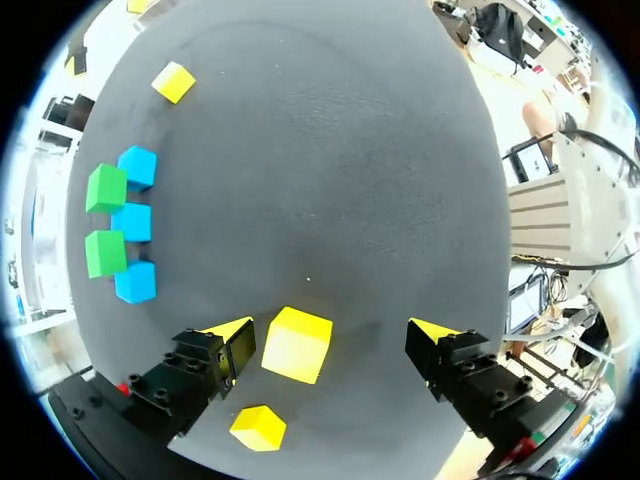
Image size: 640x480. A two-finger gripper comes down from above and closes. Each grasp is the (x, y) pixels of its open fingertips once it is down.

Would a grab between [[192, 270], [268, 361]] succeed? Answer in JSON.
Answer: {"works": false, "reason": "slips"}

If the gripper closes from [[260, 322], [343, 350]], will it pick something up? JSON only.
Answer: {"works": true}

